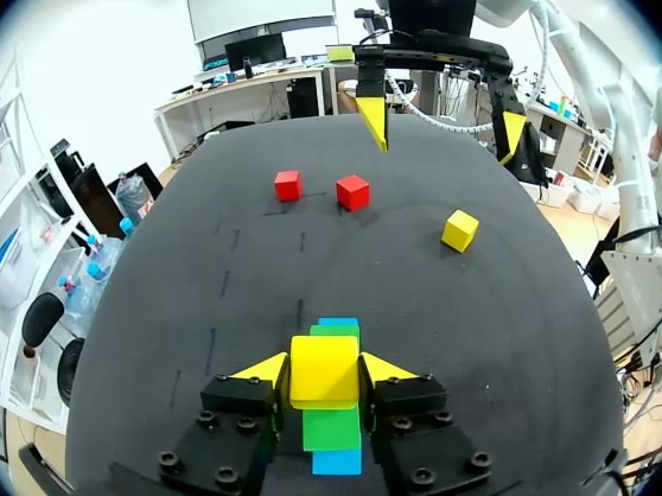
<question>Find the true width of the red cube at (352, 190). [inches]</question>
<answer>~1.6 inches</answer>
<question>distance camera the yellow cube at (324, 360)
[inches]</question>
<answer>~4.1 inches</answer>
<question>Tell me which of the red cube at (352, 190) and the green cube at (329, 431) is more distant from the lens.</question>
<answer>The red cube</answer>
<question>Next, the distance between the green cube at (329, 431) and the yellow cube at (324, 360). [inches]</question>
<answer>~1.8 inches</answer>
